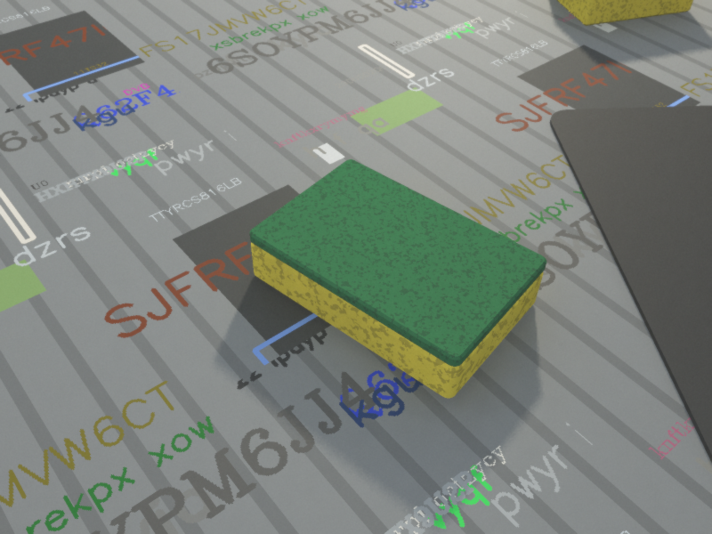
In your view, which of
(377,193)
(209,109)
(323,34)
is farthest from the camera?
(323,34)

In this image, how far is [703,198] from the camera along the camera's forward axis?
0.380 metres

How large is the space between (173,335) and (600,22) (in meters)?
0.387

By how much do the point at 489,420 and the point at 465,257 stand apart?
0.069 m

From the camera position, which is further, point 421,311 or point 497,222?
point 497,222

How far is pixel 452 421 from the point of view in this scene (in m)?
0.283

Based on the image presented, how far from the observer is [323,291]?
0.303 metres

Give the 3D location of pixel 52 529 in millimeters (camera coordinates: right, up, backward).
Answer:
(-105, -90, -249)

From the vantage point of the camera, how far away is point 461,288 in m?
0.295

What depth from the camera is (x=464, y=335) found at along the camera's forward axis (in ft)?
0.910

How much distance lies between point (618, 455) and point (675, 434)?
2.6cm

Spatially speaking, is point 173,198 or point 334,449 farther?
point 173,198

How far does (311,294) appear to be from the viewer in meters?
0.310

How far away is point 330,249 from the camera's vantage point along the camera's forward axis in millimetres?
309

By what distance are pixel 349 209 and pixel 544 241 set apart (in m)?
0.101

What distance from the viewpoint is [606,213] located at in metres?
0.370

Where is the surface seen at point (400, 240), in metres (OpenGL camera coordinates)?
(0.020, 0.011, -0.314)
